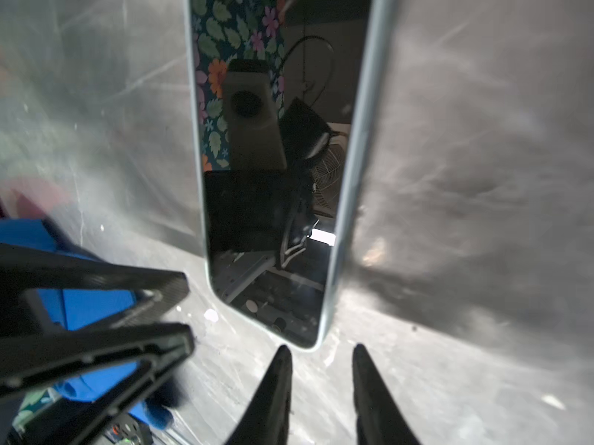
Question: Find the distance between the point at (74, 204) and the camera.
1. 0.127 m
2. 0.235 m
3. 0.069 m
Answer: 2

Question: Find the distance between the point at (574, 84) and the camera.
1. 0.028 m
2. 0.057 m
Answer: 2

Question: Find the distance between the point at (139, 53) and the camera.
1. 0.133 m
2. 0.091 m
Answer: 1

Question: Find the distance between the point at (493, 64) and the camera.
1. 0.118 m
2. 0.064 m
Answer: 2

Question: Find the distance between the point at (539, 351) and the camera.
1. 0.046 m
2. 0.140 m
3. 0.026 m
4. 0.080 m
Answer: 4

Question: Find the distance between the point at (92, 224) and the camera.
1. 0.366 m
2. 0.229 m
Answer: 2

